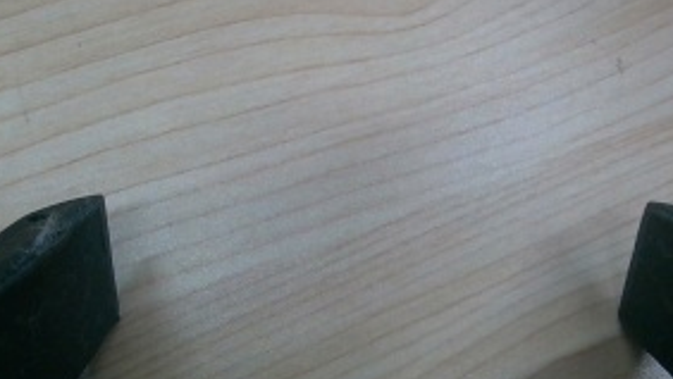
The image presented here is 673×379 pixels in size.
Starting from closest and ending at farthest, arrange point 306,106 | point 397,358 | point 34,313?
1. point 34,313
2. point 397,358
3. point 306,106

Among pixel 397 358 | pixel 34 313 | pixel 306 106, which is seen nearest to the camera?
pixel 34 313

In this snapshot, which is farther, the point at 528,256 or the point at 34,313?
the point at 528,256

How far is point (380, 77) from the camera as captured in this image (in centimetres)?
12.1

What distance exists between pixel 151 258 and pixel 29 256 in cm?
3.5

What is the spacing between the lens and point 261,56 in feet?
0.40

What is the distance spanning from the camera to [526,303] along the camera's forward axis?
9.9 cm

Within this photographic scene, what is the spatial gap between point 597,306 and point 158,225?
87mm

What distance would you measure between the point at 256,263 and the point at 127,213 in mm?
29

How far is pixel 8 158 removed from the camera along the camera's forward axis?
0.11 metres

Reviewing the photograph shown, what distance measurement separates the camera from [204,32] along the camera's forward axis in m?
0.13

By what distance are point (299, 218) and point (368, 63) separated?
0.139 ft

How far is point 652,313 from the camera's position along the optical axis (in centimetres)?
8.1

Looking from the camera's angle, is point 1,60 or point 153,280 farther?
point 1,60

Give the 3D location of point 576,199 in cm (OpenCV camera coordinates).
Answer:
(5.0, 0.2, 10.9)

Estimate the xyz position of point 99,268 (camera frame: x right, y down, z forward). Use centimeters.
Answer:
(-3.7, 1.2, 8.0)

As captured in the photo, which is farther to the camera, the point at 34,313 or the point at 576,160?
the point at 576,160

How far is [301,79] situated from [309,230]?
3.7 centimetres

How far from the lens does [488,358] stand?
0.10 m

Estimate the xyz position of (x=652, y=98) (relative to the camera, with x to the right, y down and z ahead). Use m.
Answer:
(0.073, -0.021, 0.121)

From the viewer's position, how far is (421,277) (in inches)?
3.98

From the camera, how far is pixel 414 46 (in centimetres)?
12.6

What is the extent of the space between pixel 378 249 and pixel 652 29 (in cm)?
9.1
